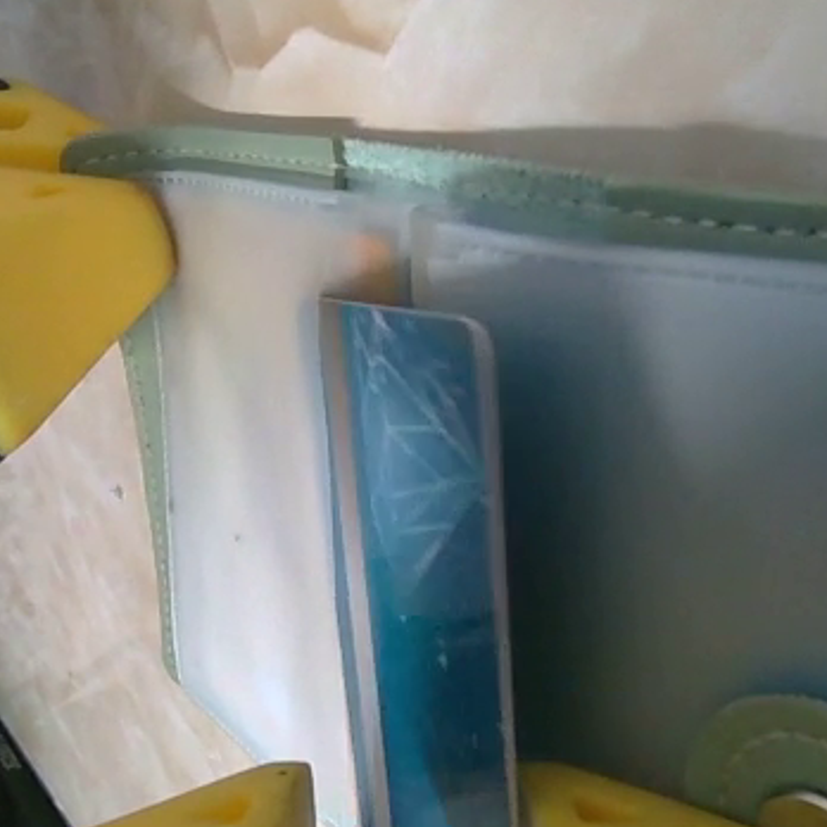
> Ignoring the half of the frame that the part of the card holder at column 792, row 421 is missing from, which half remains to look at, right or left?
right
> After turning this image a quarter turn clockwise, is the metal snap button at column 818, row 823 above or below the blue card at column 421, row 585?
below
> Of the two sideways gaps around the metal snap button at column 818, row 823, is the gap to the left border the larger one?
yes
